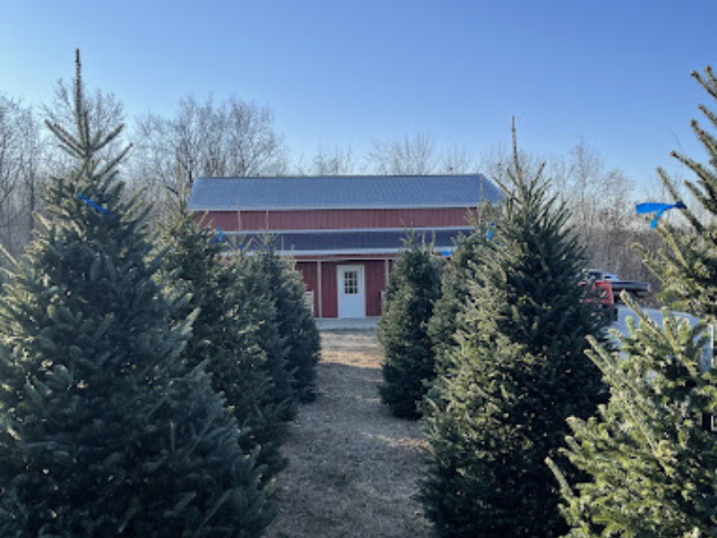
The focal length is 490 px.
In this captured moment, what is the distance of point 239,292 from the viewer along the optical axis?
7.51 metres

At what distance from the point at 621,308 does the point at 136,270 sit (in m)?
22.9

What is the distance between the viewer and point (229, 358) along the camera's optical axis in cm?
537

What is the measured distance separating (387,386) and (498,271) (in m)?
6.00

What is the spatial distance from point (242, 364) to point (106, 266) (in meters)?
2.79

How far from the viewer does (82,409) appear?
9.59 ft

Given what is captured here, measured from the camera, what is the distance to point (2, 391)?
9.54 ft

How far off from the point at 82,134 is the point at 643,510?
14.0ft

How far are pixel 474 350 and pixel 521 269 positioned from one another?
2.91 feet

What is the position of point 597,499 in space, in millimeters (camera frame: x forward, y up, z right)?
(2568, -1212, 1254)

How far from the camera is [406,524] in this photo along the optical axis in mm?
5621

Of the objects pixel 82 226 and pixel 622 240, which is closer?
pixel 82 226

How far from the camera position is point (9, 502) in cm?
268

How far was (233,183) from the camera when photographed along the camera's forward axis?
2895 cm

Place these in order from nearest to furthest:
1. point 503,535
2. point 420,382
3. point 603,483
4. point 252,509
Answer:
point 603,483
point 252,509
point 503,535
point 420,382

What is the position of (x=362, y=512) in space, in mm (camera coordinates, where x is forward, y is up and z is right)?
(5938, -2954, 49)

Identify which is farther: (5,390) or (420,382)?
(420,382)

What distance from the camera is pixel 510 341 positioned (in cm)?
443

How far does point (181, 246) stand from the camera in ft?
18.5

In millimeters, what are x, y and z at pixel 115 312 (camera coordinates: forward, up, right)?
(3293, -293, -1638)

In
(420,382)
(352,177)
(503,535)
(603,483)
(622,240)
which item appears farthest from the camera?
(622,240)

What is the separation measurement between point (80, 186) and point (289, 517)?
437cm

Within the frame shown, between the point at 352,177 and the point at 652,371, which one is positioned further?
the point at 352,177
